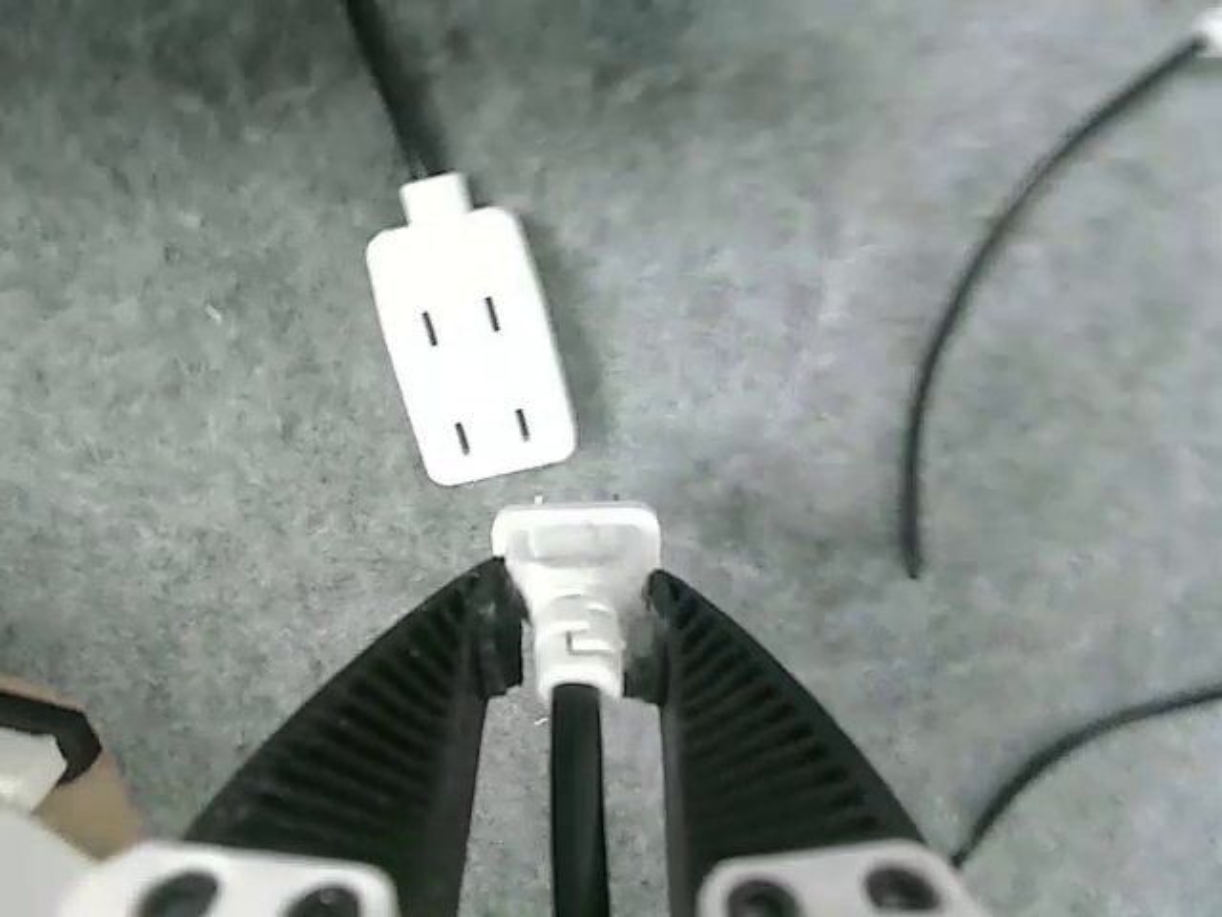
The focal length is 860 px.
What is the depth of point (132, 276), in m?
0.173
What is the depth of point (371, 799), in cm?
8.6
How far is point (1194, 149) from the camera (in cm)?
18.0
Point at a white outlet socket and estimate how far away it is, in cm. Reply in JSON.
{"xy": [472, 346], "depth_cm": 16.8}
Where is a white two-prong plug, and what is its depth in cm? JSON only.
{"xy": [579, 558], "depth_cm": 13.1}
